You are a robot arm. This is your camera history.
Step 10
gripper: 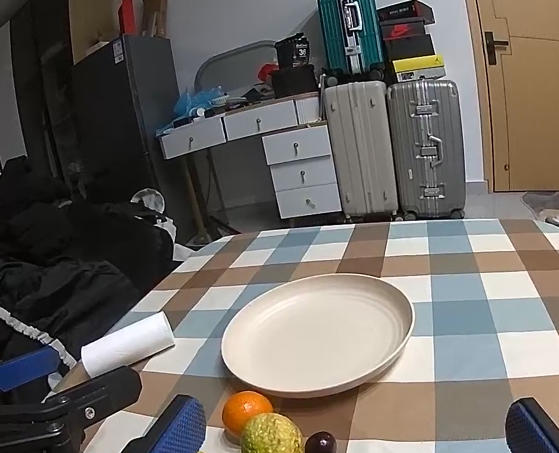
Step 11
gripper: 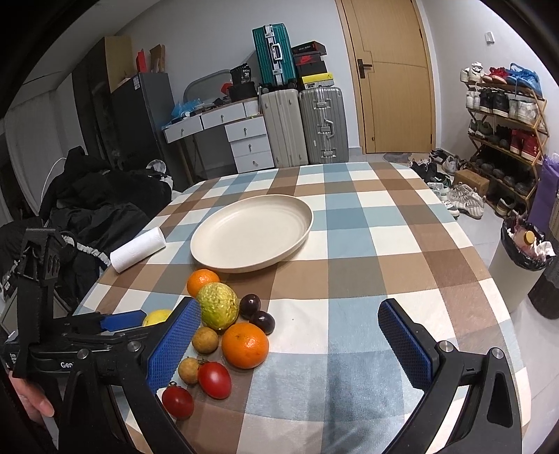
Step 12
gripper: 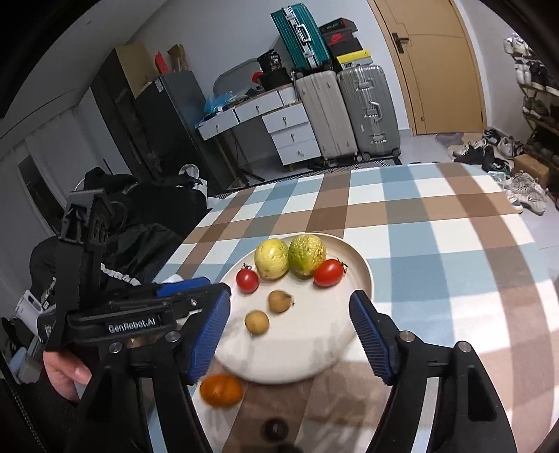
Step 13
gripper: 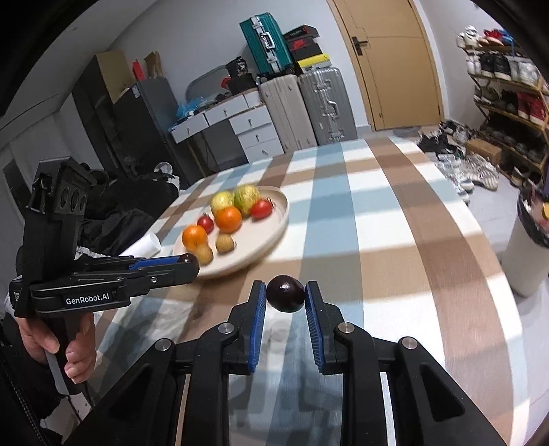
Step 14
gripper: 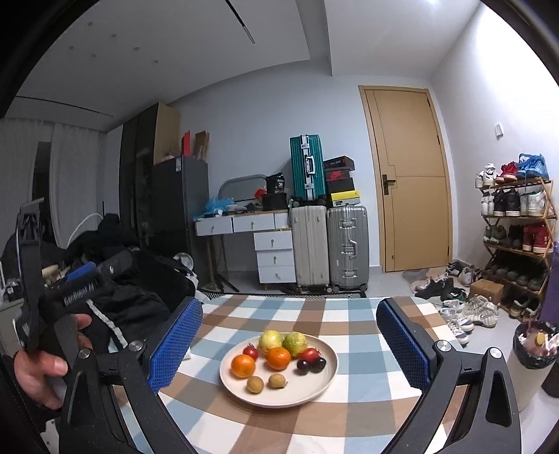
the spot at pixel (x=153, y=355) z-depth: 6 centimeters
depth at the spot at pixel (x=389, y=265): 221 centimeters
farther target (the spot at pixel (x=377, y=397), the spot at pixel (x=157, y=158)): The spot at pixel (x=157, y=158)
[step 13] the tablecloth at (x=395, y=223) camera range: 23 centimeters
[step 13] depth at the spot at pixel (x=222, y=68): 155 centimeters
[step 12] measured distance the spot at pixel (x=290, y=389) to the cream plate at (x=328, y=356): 5 centimeters
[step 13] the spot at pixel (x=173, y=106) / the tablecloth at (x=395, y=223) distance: 253 centimeters
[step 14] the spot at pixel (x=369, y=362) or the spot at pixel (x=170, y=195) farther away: The spot at pixel (x=170, y=195)
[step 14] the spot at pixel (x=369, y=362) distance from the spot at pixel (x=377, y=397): 9 centimeters
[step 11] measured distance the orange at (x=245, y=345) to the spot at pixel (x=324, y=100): 173 centimeters
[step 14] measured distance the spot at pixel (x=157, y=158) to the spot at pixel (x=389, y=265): 306 centimeters
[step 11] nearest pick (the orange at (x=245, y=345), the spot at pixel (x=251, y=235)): The orange at (x=245, y=345)
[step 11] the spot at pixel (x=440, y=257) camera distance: 23 centimeters
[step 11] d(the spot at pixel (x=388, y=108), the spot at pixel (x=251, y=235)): 227 centimeters
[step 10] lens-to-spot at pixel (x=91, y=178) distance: 233 centimeters
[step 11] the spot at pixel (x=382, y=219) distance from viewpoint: 32 centimeters
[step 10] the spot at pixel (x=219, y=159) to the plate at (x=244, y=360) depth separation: 208 centimeters
